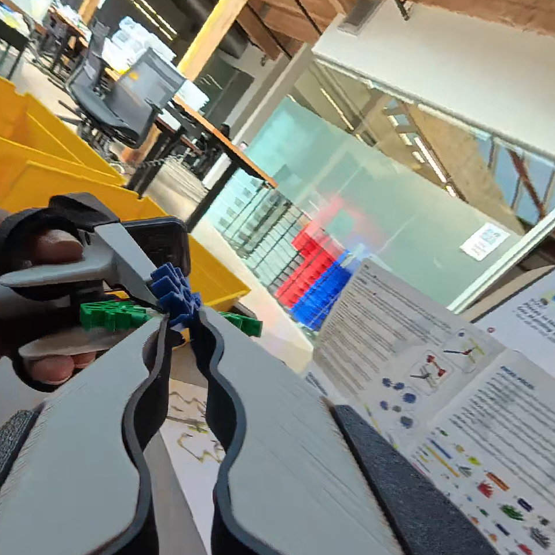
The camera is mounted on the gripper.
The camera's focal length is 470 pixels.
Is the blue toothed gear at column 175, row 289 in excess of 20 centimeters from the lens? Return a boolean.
False
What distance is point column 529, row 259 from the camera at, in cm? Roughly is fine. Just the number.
526
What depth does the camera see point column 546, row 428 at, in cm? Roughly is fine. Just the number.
40
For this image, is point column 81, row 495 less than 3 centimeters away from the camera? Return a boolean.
False
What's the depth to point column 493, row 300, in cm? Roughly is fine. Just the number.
54
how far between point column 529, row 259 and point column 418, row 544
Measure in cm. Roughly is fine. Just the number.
569
